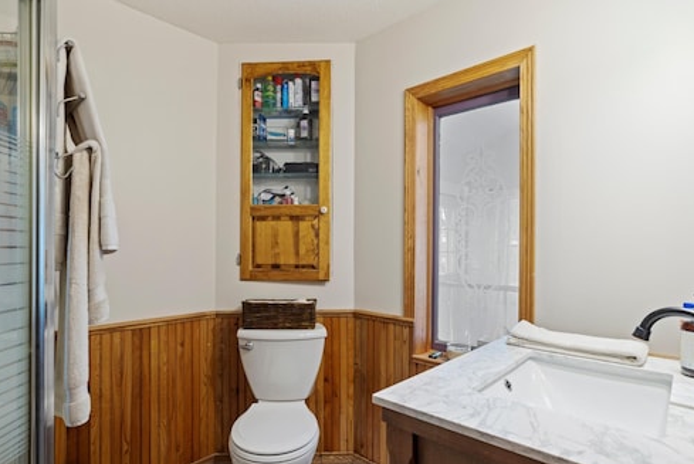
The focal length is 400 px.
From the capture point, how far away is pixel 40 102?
3.61 ft

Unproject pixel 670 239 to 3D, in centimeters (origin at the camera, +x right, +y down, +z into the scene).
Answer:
(103, 3, 134)

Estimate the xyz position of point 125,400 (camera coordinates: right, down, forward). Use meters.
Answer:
(-1.06, 0.81, 1.80)

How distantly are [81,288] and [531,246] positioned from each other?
5.31ft

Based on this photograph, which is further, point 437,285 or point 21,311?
point 437,285

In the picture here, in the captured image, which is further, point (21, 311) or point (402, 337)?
point (402, 337)

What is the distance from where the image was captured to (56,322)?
1.17 m

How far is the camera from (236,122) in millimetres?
2294

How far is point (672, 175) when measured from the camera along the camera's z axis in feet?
4.44

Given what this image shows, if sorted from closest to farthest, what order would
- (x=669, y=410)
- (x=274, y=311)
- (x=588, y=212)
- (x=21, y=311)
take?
(x=669, y=410) < (x=21, y=311) < (x=588, y=212) < (x=274, y=311)

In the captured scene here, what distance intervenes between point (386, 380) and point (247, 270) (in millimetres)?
963

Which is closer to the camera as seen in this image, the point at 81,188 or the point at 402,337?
the point at 81,188

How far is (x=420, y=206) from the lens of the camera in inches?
81.5

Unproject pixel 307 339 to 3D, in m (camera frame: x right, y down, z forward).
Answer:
(-0.20, 0.53, 1.93)

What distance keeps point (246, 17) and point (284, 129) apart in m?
0.59

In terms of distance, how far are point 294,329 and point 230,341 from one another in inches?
18.2

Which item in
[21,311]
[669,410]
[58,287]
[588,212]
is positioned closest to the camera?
[669,410]

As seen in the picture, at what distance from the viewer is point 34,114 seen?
1093mm

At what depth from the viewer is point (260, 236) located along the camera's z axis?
222 cm

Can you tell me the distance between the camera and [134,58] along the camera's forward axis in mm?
1971

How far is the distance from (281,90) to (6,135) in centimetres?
150

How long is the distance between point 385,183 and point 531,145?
73 cm

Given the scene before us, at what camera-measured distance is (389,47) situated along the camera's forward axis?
85.8 inches
